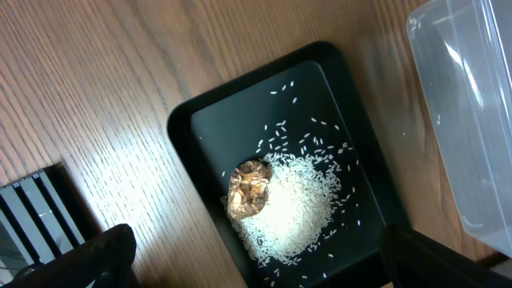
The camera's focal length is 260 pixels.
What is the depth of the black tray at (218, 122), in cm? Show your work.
True size ≈ 19.3 cm
Opposite edges: (216, 224), (379, 149)
Apparent size = √((379 − 216)² + (224 − 149)²) = 179 px
Distance from the camera = focal length × true size / apparent size = 260 × 19.3 / 179 = 28.0 cm
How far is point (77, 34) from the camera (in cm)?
26.2
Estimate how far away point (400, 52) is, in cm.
30.3
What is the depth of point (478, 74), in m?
0.228
